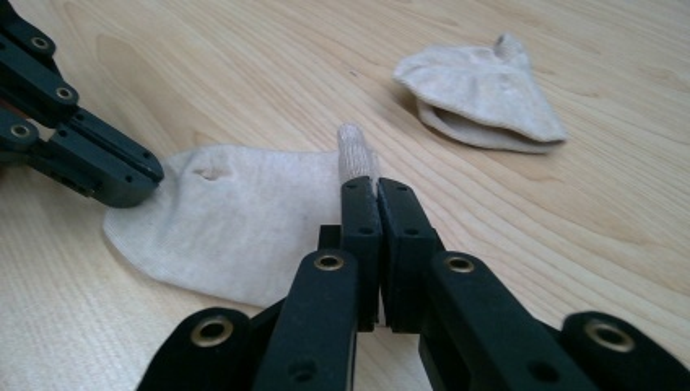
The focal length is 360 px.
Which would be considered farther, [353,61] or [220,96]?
[353,61]

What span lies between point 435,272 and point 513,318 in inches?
0.67

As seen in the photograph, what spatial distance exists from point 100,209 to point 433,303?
0.16 m

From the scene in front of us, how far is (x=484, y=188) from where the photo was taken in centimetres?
18.3

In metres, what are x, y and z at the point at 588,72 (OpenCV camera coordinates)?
(0.178, -0.089, 0.256)

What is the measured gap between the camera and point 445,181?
0.601 ft

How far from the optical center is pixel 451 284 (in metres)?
0.07

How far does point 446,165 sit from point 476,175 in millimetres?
16

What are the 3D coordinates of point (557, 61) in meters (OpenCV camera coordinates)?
(0.160, -0.100, 0.263)

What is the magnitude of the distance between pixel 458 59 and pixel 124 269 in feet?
0.67

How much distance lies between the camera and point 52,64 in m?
0.14

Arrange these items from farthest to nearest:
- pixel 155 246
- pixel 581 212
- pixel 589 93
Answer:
pixel 589 93 → pixel 581 212 → pixel 155 246

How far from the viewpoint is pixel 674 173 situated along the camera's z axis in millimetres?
199

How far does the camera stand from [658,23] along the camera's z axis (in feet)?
1.02

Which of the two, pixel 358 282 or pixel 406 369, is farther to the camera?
pixel 406 369

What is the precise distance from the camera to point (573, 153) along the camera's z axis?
0.20 m

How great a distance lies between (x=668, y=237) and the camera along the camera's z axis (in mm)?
172

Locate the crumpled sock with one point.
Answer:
(479, 92)
